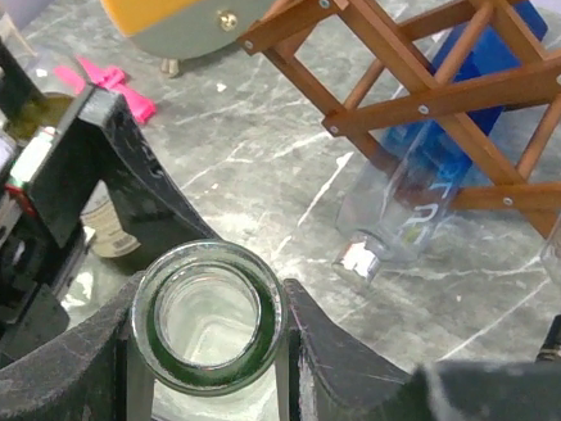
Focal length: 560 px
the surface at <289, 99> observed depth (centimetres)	63.1
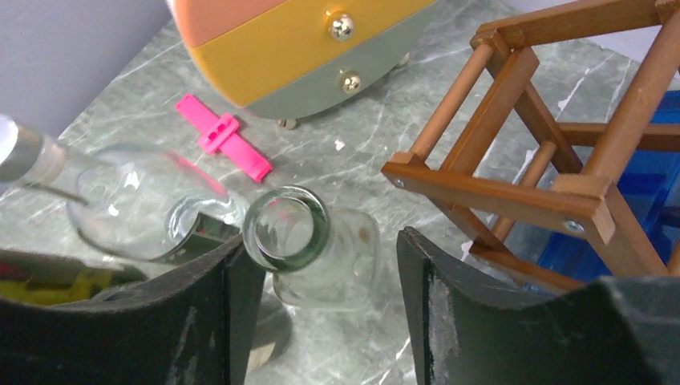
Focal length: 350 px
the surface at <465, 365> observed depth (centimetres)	6.6
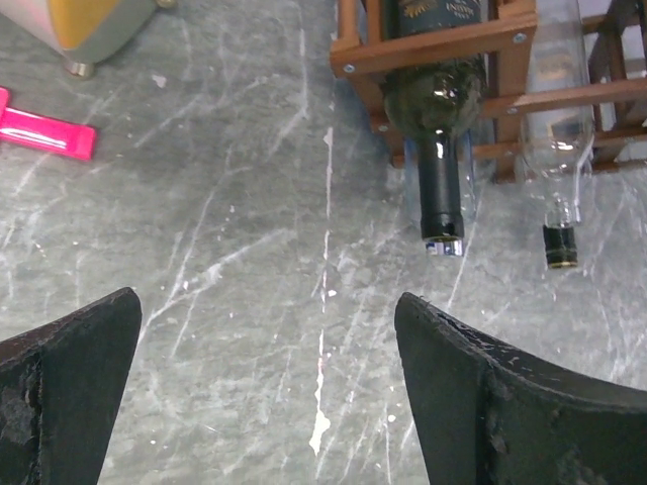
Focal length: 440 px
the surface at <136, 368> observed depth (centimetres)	34.3
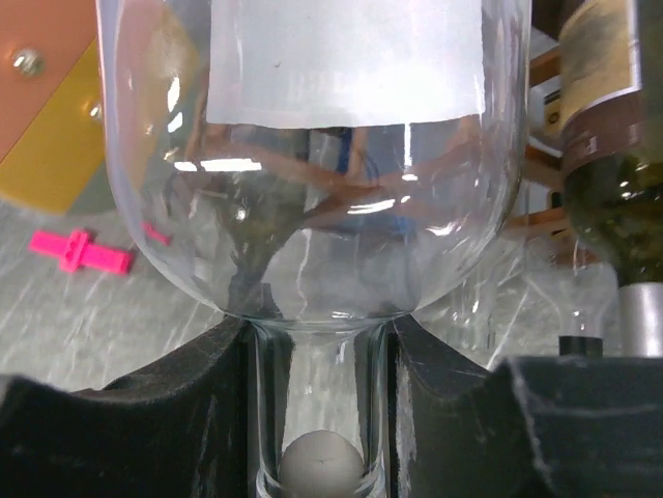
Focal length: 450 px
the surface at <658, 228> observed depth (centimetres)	18.3
